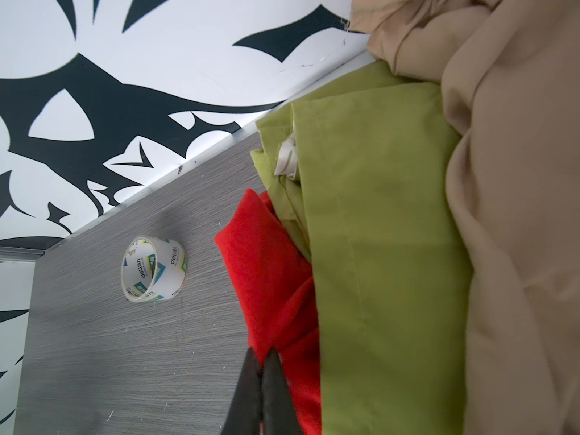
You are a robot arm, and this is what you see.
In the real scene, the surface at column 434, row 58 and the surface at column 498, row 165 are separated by 8.7 cm, point to point.
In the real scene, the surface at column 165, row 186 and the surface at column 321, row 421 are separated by 39.8 cm, point to point.
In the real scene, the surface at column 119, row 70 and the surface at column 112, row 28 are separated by 4.5 cm, point to point.
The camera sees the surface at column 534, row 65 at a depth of 15.3 cm.
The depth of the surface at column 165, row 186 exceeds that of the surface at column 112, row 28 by 18.1 cm.
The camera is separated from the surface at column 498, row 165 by 14.9 cm.
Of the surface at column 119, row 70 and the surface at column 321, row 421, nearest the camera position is the surface at column 321, row 421.
